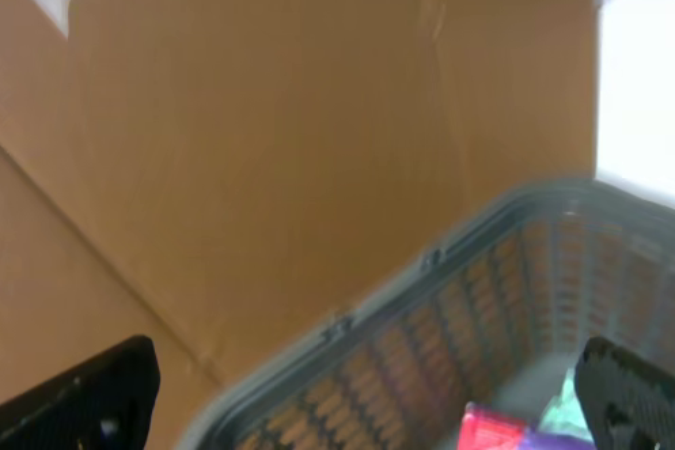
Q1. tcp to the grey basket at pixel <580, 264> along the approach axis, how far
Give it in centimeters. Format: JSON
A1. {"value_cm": 29.3}

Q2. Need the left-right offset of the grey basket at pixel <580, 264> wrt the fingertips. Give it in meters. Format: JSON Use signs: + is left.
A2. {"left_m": -0.213}

